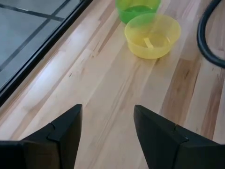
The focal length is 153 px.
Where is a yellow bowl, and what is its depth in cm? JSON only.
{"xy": [152, 34], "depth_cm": 38.0}
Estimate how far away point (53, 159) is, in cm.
5.7
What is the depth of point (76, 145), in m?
0.09
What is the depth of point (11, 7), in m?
2.42
